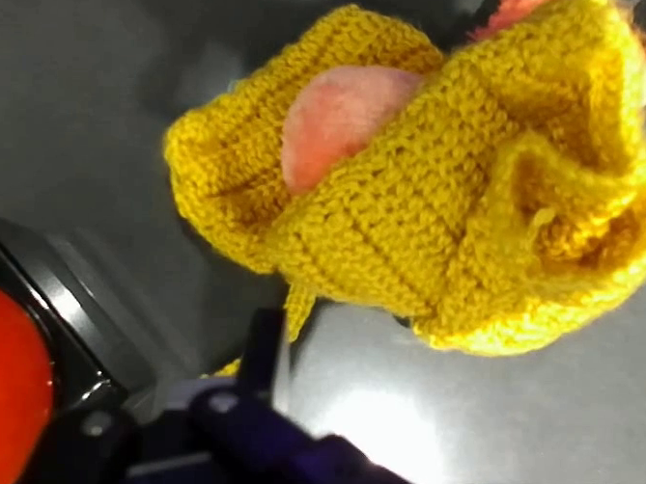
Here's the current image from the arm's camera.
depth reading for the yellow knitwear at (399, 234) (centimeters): 26.8
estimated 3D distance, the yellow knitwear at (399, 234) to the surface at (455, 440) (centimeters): 13.2
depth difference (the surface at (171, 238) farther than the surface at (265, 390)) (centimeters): 22.9
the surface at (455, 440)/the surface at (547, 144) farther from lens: surface at (455, 440)
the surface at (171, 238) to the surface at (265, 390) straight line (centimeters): 24.0
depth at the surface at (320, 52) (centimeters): 33.2
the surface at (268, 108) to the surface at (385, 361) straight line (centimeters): 13.4
